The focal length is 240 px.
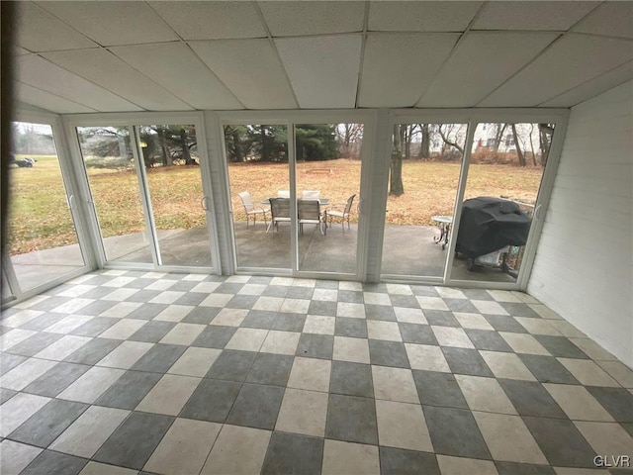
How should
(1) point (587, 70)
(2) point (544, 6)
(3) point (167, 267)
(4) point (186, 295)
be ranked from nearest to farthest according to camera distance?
(2) point (544, 6) → (1) point (587, 70) → (4) point (186, 295) → (3) point (167, 267)

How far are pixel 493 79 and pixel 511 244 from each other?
6.85 feet

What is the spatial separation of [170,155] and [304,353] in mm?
3059

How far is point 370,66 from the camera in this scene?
1.82m

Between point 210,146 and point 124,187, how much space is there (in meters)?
1.50

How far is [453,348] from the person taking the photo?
6.99 feet

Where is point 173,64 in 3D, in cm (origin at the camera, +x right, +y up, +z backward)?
(-109, 131, -186)

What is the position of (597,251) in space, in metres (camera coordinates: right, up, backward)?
(2.57, -0.13, -2.23)

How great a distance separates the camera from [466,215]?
3.22 metres

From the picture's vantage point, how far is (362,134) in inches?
115

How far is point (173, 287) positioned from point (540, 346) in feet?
13.1

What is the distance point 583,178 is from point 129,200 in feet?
17.9

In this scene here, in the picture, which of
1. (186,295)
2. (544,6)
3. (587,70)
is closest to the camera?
(544,6)

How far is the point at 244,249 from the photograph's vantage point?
426cm

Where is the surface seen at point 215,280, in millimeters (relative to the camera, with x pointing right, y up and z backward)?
(-1410, -598, -3396)

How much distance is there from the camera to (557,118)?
8.57 feet

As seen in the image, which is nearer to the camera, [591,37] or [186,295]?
[591,37]

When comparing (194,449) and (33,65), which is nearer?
(194,449)

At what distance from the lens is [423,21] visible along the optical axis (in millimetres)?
1357

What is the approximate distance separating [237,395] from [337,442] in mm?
730

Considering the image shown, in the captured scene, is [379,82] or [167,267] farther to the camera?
[167,267]

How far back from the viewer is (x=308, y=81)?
81.5 inches

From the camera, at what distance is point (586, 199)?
2375mm
